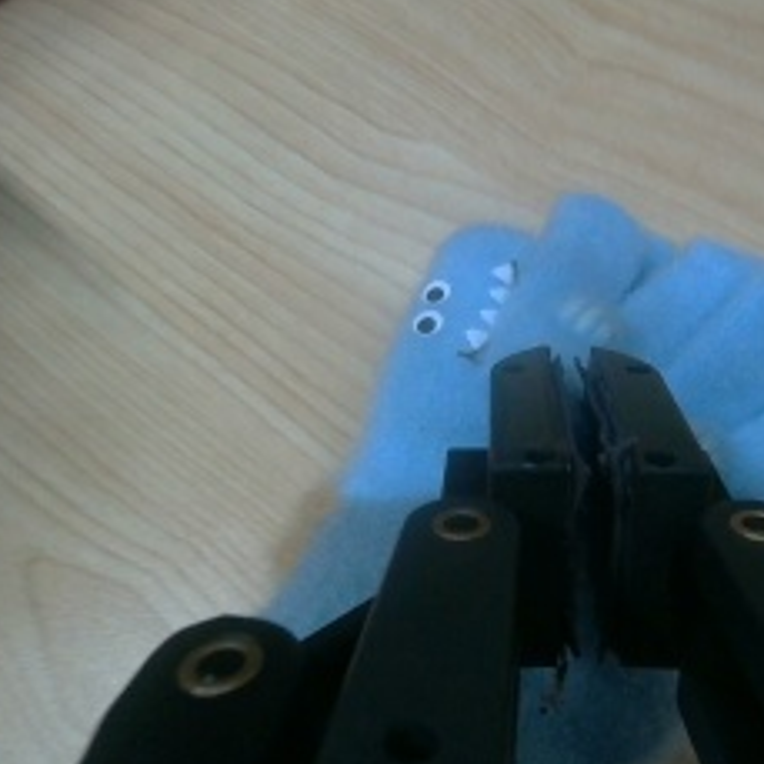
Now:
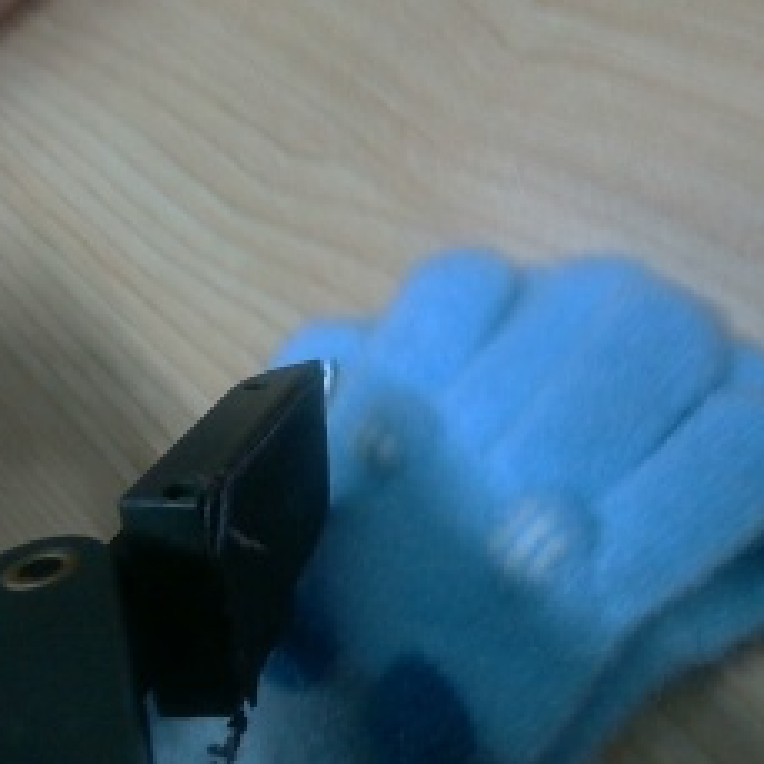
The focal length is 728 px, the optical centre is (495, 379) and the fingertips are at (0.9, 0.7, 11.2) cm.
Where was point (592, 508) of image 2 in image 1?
[728, 440]
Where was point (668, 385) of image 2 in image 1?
out of view
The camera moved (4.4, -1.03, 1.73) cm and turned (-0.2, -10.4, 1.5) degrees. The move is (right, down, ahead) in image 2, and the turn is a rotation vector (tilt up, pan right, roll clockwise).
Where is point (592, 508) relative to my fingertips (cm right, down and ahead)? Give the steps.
Match in image 1: (728, 440)
Lens distortion: small
Corrected for the turn = (728, 440) rotated by (0.2, 10.4, -1.5) degrees = (886, 434)
Shift in x = 886 - 592 = 294 px
Pixels from centre = 886 - 495 = 391 px
Depth = (focal length × move right - pixels from centre × move ahead) / shift = (728 × 4.4 - 391 × 1.73) / 294 = (3203.2 - 676.43) / 294 = 2526.77 / 294 = 8.6 cm
Right of the camera = (x - centre x) × depth / focal length = (592 - 495) × 8.6 / 728 = 1.1 cm
Down from the camera = (y - centre y) × depth / focal length = (508 - 379) × 8.6 / 728 = 1.5 cm
Offset = (right, down, depth) - fingertips = (1.1, 1.5, 8.6) - (0.9, 0.7, 11.2) = (0.2, 0.8, -2.6) cm
Between the fingers? maybe
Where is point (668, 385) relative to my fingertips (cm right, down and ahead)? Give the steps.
Match in image 1: out of view, so can't triangulate
Estimated depth ≈ 9.0 cm
Right of the camera = (x - centre x) × depth / focal length = (668 - 495) × 9.0 / 728 = 2.1 cm
Down from the camera = (y - centre y) × depth / focal length = (385 - 379) × 9.0 / 728 = 0.1 cm
Offset = (right, down, depth) - fingertips = (2.1, 0.1, 9.0) - (0.9, 0.7, 11.2) = (1.2, -0.6, -2.2) cm
Between the fingers? maybe
